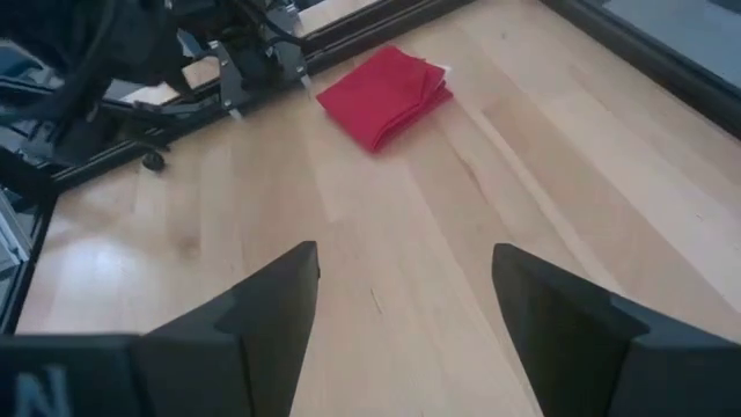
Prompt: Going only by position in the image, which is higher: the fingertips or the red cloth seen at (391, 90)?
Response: the red cloth seen at (391, 90)

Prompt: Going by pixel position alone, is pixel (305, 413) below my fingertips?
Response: yes

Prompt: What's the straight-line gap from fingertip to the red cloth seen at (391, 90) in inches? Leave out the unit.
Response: 13.3

